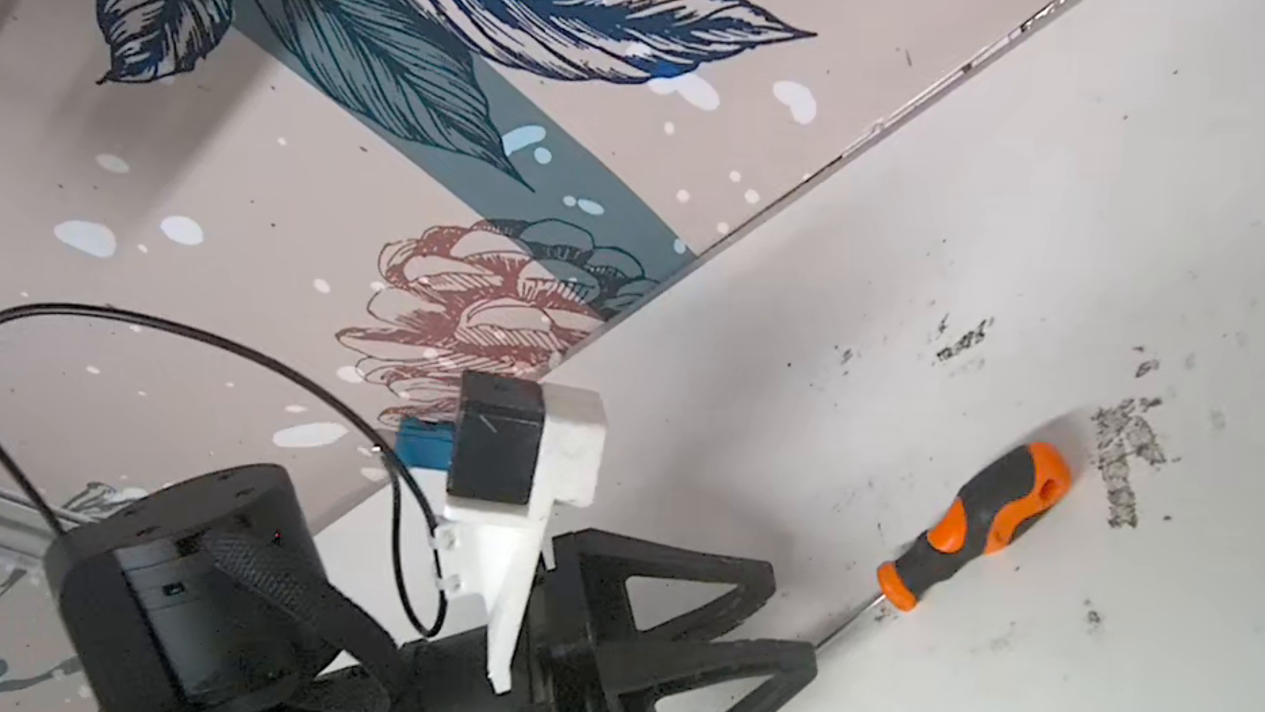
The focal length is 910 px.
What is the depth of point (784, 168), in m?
0.539
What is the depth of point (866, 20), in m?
0.472
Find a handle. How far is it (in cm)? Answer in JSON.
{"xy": [1022, 483], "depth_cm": 31.7}
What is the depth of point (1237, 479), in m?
0.293
